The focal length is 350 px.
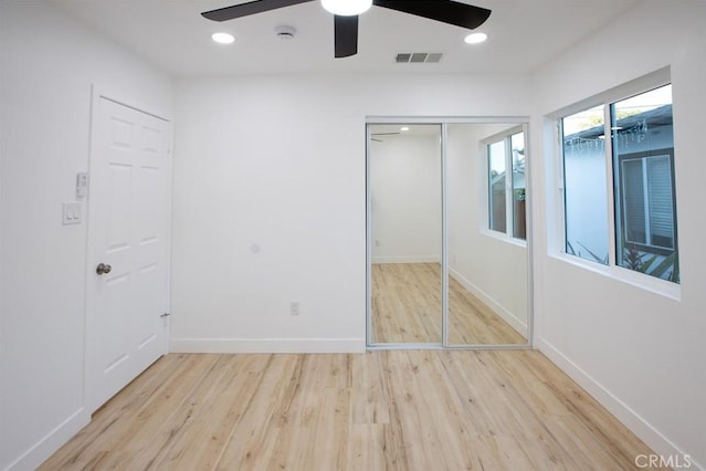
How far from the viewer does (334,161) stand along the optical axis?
3.12 m

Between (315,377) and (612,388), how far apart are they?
6.60ft

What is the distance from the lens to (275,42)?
2.49m

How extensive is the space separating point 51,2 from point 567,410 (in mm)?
3875

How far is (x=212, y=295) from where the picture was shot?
3.16m

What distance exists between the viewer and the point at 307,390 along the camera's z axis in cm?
250

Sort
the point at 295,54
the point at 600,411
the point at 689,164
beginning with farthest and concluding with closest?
the point at 295,54
the point at 600,411
the point at 689,164

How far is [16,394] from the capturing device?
1.70m

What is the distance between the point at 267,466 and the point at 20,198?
1.82 metres

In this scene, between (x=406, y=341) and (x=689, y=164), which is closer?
(x=689, y=164)

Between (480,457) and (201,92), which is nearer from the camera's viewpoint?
(480,457)

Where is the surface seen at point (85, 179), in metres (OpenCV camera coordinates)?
(-1.64, -0.34, 2.13)

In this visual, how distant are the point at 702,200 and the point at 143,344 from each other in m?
3.67

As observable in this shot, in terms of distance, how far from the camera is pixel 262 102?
10.2 feet

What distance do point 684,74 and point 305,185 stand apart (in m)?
2.52

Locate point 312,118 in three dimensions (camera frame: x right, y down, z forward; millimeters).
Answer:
(-366, -1045, 3111)

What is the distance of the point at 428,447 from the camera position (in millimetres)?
1907

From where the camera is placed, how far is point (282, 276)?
10.4 feet

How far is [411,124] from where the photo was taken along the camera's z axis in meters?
3.17

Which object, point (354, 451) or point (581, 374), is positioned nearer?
point (354, 451)

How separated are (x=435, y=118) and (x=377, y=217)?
1.03 m

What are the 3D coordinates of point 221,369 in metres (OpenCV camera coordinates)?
(-1.07, 1.10, 2.84)

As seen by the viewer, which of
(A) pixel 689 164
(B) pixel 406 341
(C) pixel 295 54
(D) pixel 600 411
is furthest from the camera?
(B) pixel 406 341
